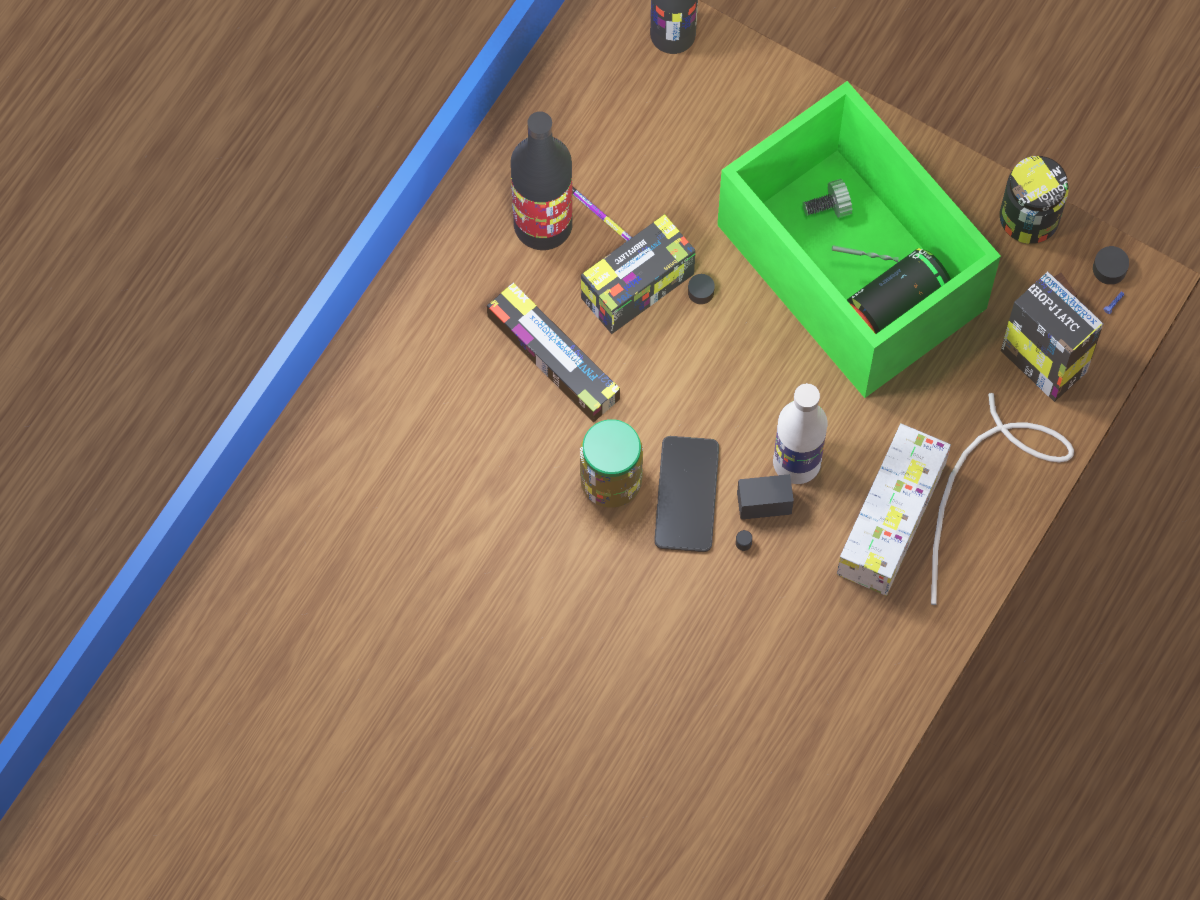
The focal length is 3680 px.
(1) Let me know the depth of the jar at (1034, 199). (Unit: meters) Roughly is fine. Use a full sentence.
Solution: The camera sees the jar at (1034, 199) at a depth of 4.6 m.
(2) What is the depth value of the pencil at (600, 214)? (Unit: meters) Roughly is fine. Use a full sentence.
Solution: The depth of the pencil at (600, 214) is 4.7 m.
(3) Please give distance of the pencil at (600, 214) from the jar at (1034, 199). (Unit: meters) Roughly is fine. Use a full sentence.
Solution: Measured point to point, the pencil at (600, 214) and the jar at (1034, 199) are 0.6 m apart.
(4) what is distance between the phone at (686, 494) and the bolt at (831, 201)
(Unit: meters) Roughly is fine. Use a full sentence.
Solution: The real-world distance between the phone at (686, 494) and the bolt at (831, 201) is approximately 0.4 m.
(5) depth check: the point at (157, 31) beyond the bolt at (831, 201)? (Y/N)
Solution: Y
